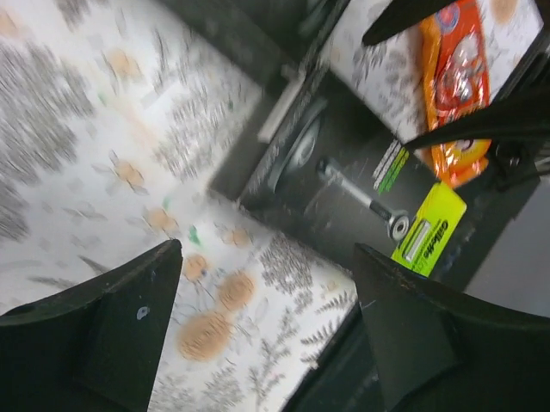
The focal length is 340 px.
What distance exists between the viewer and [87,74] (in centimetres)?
18.1

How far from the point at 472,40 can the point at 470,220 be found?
0.19 m

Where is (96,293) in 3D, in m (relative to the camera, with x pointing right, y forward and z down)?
(-0.046, 0.086, 0.023)

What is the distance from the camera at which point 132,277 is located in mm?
100

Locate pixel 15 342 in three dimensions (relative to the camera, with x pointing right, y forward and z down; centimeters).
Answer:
(-4.2, 5.3, 2.2)

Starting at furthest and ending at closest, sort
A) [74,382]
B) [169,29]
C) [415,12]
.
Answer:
[169,29] → [415,12] → [74,382]

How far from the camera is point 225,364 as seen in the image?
10.42 inches

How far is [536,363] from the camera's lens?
0.05 metres

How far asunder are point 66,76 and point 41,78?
12 mm

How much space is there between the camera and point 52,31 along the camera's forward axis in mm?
170

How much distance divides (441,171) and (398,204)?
100 mm

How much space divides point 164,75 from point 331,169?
0.12 meters

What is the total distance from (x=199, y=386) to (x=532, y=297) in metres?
0.50

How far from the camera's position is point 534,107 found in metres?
0.13

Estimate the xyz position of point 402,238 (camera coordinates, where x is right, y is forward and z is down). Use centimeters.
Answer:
(9.4, 25.1, 2.4)

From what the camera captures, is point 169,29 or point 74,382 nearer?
point 74,382

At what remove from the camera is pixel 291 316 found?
286 mm

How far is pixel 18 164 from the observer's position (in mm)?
175

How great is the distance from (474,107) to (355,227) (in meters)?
0.17

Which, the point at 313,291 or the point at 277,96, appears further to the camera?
the point at 313,291

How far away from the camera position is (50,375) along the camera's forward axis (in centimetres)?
6.1

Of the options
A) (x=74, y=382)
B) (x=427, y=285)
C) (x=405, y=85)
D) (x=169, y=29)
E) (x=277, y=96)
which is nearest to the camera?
(x=74, y=382)

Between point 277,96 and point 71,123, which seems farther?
point 277,96
